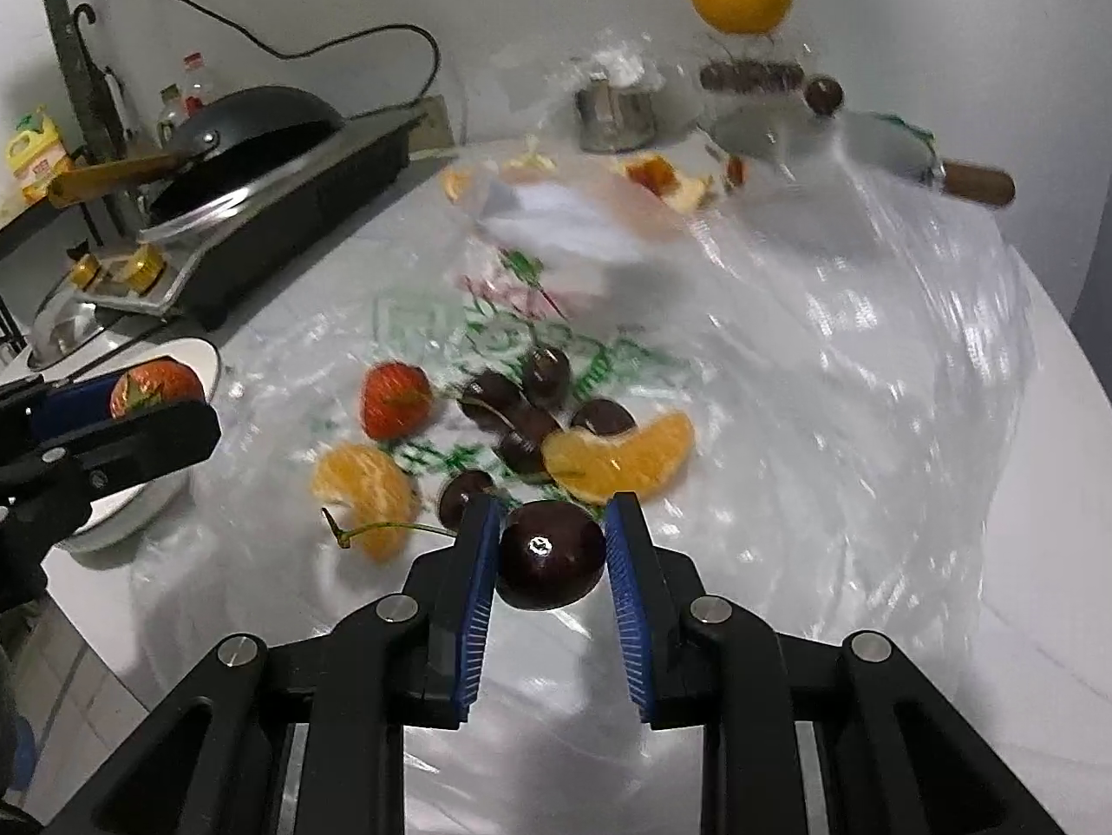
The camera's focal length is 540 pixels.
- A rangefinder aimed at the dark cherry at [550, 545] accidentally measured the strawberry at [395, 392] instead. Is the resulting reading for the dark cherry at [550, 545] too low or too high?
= too high
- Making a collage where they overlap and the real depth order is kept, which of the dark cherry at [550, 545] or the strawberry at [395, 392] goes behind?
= the strawberry
